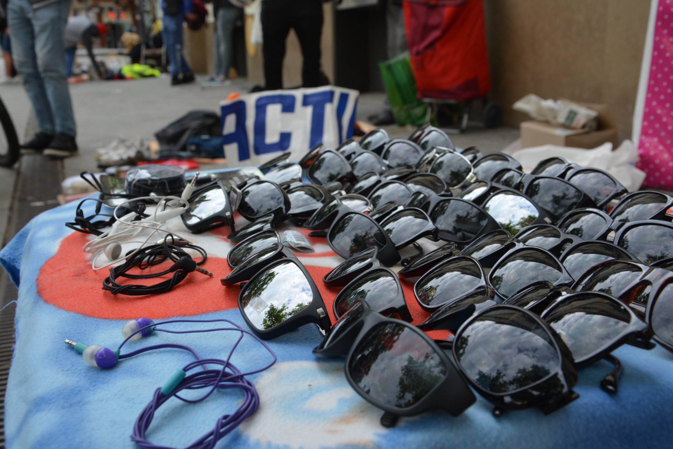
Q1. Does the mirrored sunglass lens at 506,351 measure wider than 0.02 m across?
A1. Yes

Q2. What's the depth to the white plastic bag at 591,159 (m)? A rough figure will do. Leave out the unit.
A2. 0.91

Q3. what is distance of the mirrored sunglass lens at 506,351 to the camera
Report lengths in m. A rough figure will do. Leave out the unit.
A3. 0.40

